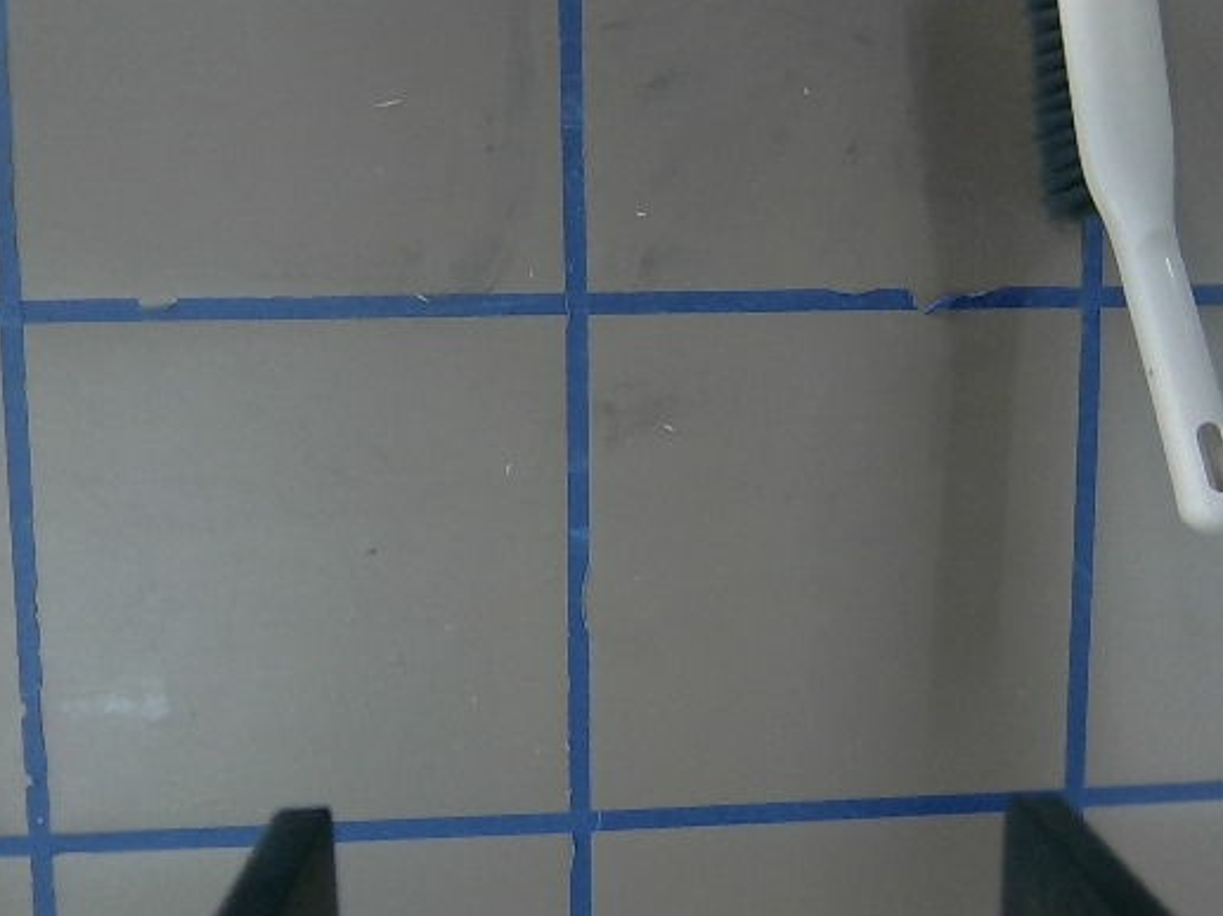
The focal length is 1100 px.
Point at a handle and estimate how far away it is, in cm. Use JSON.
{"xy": [1205, 469], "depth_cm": 42.7}
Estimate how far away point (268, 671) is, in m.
0.495
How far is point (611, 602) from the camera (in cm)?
50.2
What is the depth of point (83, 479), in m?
0.480
